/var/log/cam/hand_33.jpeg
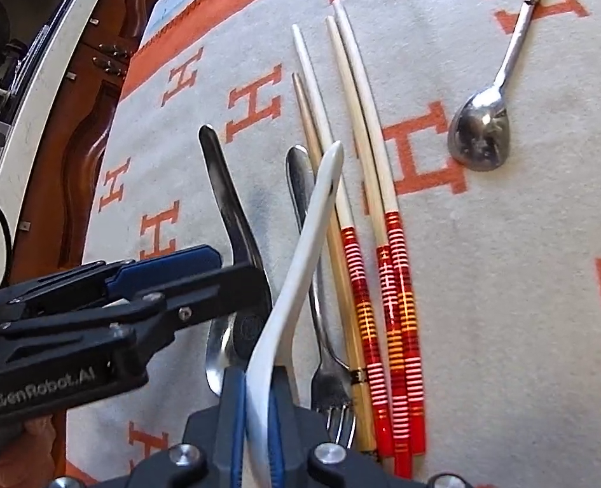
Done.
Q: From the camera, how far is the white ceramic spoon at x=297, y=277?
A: About 13.8 cm from the camera.
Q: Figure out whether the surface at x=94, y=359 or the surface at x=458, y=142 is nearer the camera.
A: The surface at x=94, y=359 is the nearer one.
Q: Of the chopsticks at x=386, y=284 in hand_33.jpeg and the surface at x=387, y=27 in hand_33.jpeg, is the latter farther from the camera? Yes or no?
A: yes
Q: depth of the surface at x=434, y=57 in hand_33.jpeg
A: Looks like 16.0 cm.
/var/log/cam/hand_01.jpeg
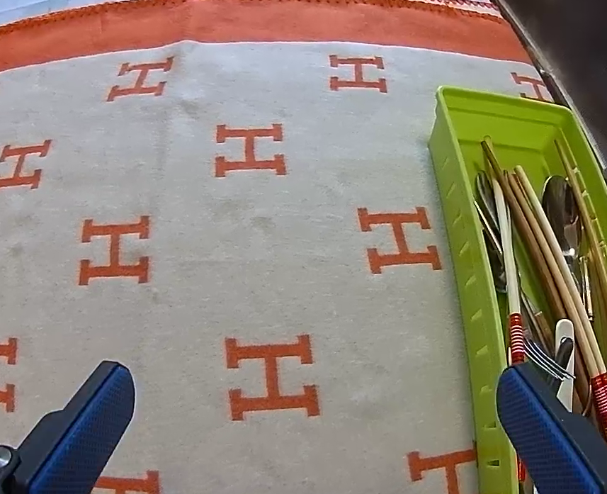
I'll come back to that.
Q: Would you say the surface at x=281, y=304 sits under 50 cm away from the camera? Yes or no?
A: yes
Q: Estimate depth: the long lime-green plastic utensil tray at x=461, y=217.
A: Looks like 24.0 cm.
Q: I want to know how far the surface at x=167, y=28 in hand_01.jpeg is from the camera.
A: 34.2 cm, roughly.
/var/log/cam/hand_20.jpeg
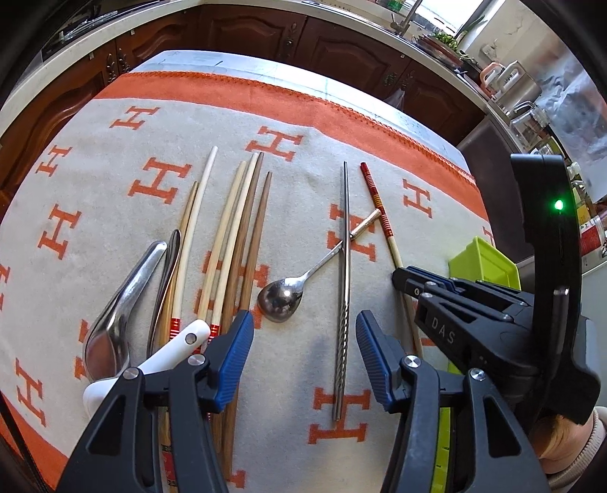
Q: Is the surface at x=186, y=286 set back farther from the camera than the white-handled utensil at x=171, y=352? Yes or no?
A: yes
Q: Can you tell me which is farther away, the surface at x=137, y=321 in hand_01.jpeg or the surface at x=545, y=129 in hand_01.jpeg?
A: The surface at x=545, y=129 in hand_01.jpeg is deeper.
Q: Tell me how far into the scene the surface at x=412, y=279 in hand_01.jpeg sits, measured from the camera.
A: It's 25.4 cm away.
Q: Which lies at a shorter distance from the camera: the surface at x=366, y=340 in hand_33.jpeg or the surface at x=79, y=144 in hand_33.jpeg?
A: The surface at x=366, y=340 in hand_33.jpeg is nearer.
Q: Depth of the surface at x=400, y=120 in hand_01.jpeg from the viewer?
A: 31.2 cm or so.
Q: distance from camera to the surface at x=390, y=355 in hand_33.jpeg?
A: I'd estimate 13.4 cm.
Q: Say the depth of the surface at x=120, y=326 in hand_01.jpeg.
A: I'd say 22.6 cm.
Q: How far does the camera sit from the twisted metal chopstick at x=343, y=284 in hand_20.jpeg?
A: Roughly 17.4 cm from the viewpoint.
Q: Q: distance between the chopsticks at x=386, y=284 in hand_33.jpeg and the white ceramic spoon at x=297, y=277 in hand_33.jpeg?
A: Around 3.4 cm.
